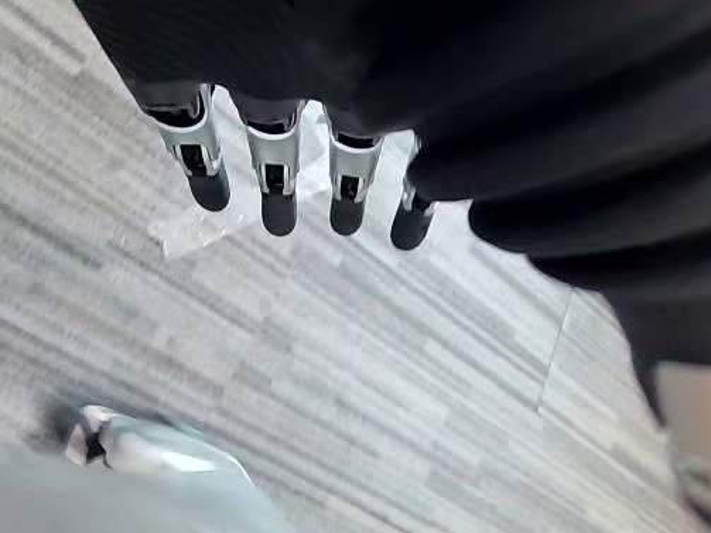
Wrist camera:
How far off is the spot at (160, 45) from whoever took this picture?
~7.7 centimetres.
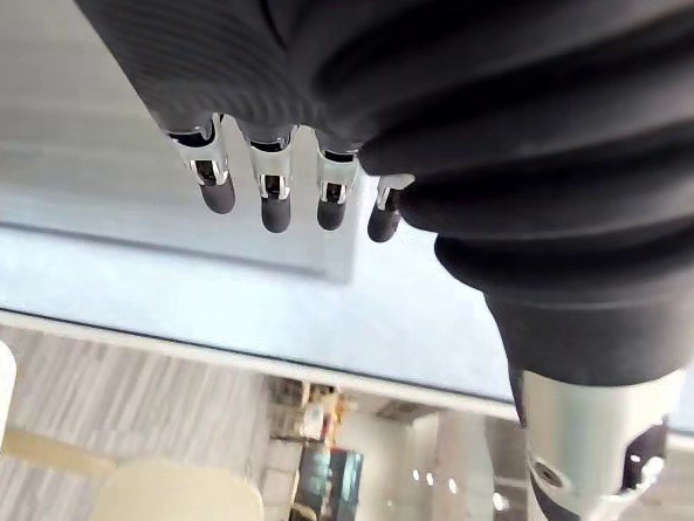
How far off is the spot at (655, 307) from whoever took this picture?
~7.5 centimetres.
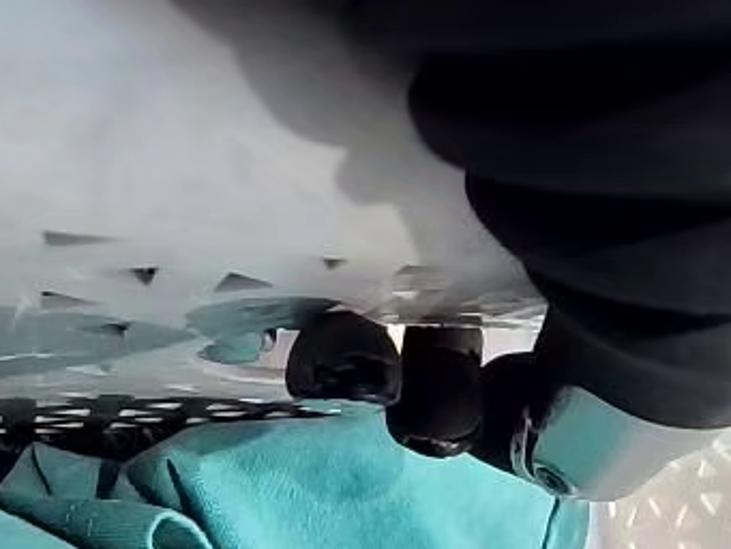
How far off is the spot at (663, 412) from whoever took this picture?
~8.9 centimetres.
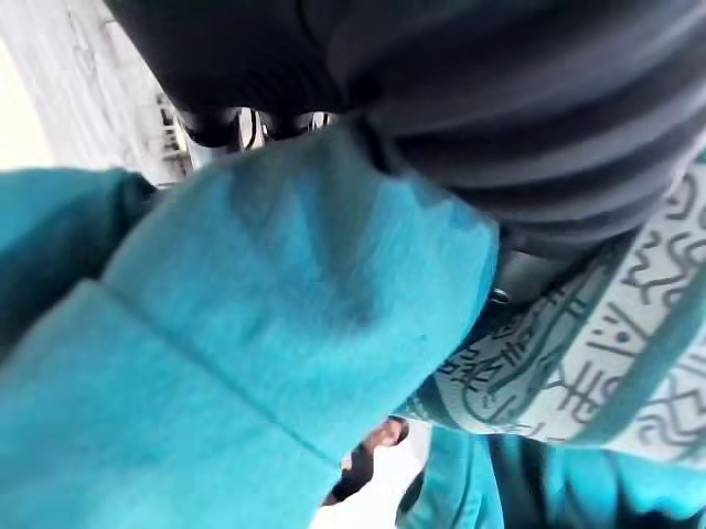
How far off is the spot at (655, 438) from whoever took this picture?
~8.2 centimetres.
